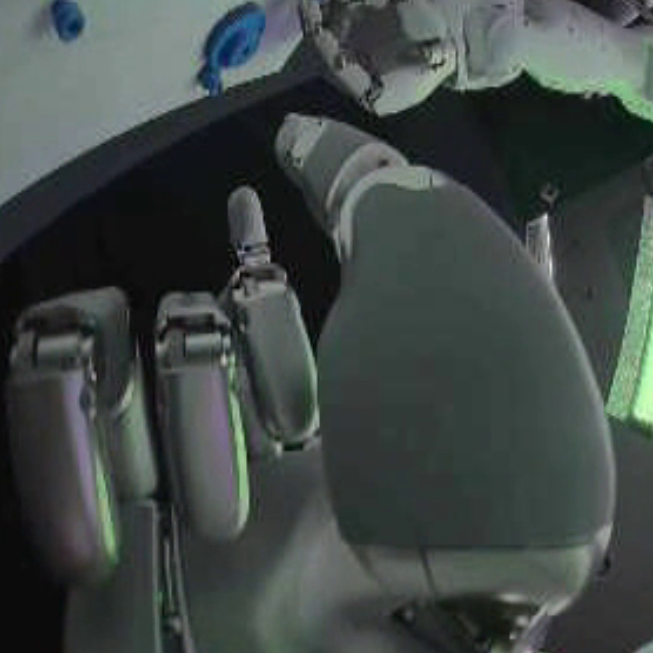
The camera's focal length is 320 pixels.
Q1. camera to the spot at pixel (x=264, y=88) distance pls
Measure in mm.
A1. 408

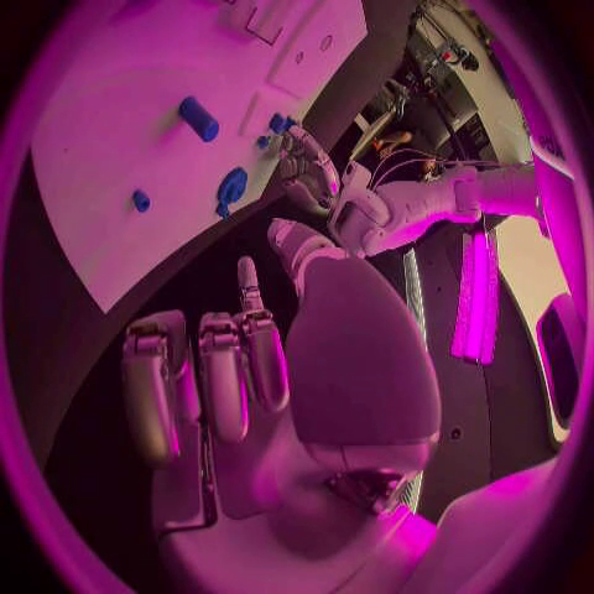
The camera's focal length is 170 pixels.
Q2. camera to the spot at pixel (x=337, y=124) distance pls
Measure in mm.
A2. 432

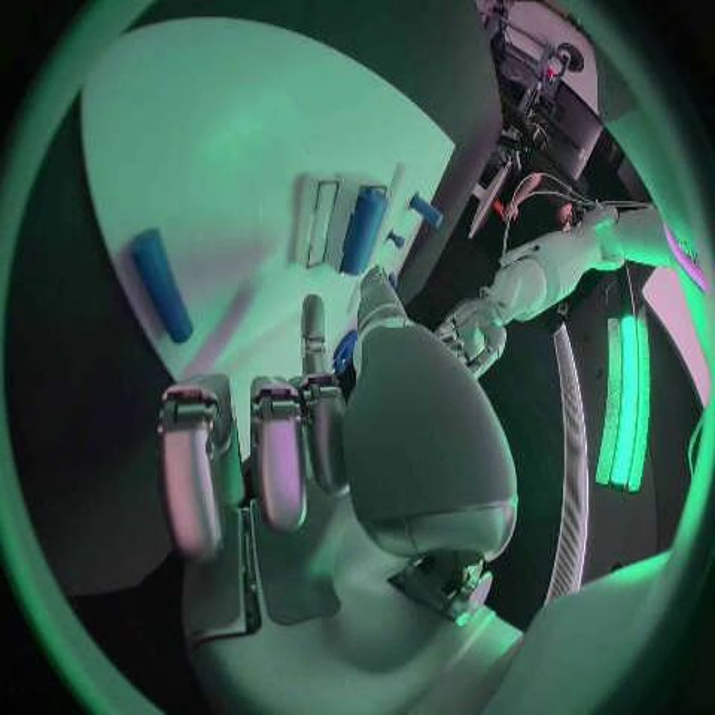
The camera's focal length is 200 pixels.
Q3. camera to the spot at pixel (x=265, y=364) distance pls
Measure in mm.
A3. 195

